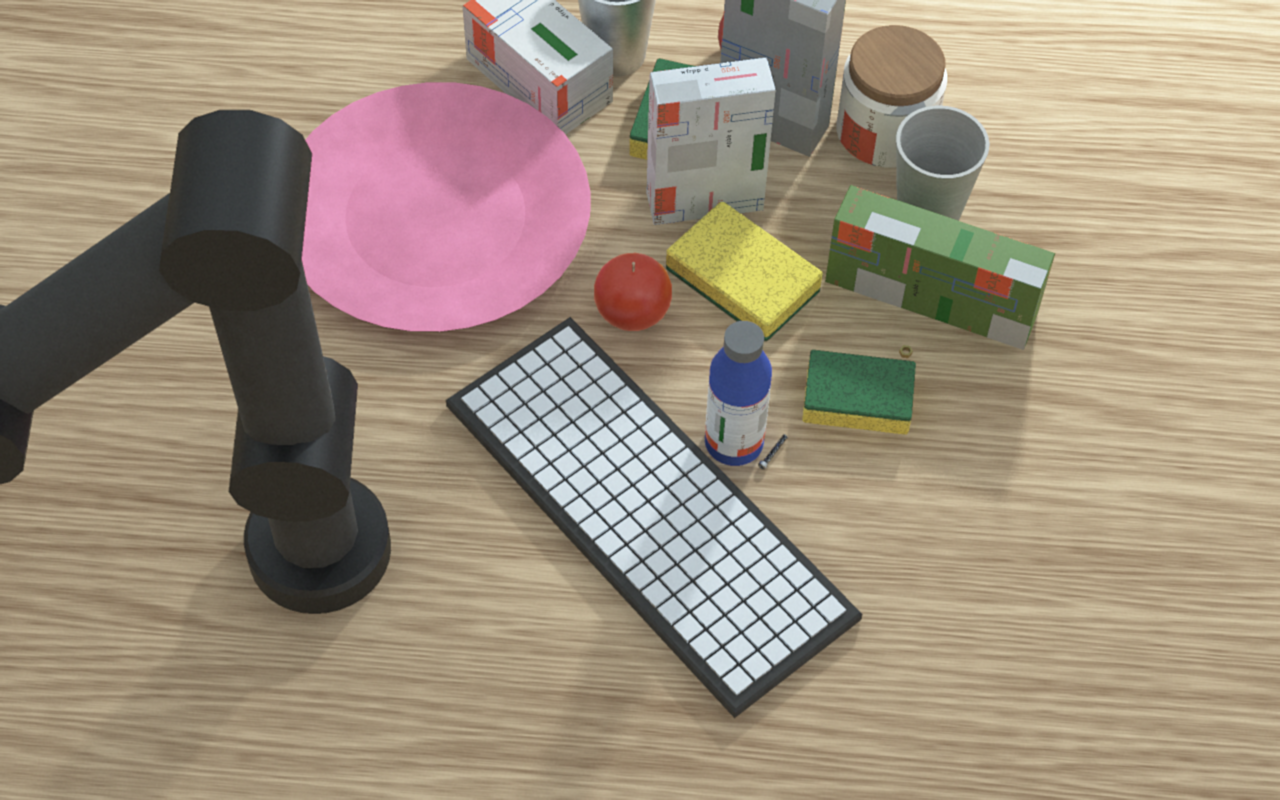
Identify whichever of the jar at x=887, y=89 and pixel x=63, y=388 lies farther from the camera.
The jar at x=887, y=89
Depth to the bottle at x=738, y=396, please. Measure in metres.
Roughly 1.69 m
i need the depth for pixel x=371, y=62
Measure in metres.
Roughly 2.00 m
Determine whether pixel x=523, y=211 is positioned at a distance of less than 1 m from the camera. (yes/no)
No
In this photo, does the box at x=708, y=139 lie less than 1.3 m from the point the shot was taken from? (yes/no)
No
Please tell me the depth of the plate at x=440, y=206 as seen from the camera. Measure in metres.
Roughly 1.91 m
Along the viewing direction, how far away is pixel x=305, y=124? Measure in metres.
Roughly 1.96 m
